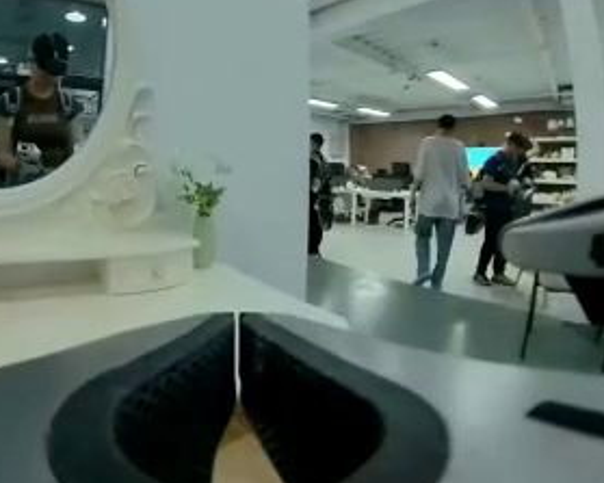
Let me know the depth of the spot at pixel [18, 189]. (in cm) 45.0 cm
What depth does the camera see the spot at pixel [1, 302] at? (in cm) 41.7 cm
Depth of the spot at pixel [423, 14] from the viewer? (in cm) 253.0 cm
